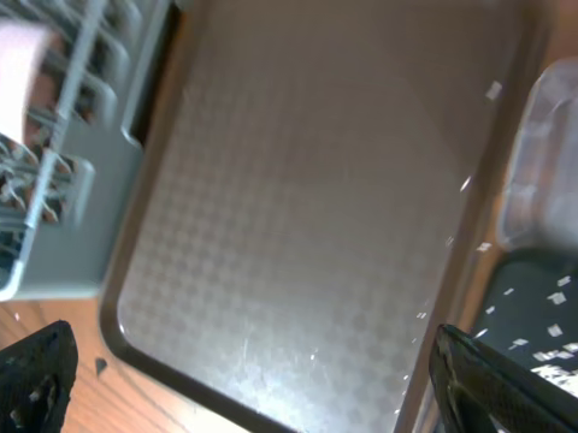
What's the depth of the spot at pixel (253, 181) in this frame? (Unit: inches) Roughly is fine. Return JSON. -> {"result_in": 14}
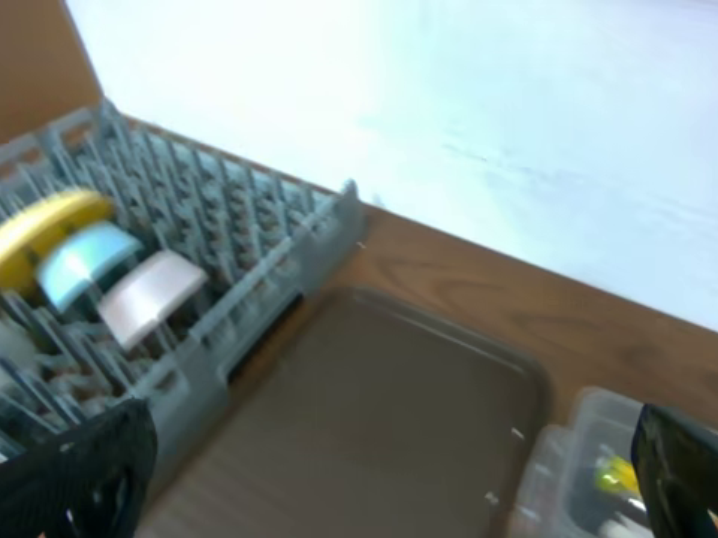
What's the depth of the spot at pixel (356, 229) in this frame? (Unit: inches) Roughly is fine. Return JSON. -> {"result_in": 28}
